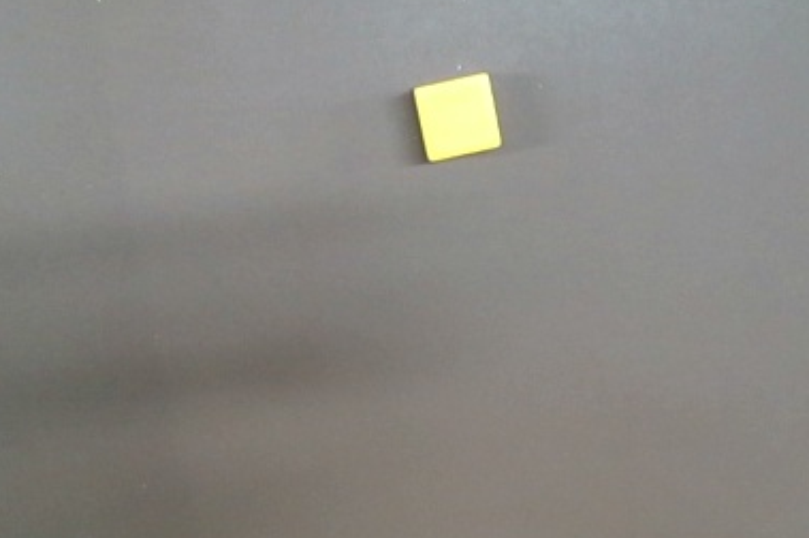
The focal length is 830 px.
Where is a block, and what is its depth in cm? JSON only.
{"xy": [457, 116], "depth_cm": 55.4}
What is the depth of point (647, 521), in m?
0.673
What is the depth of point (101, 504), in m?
0.672
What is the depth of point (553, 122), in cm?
59.2
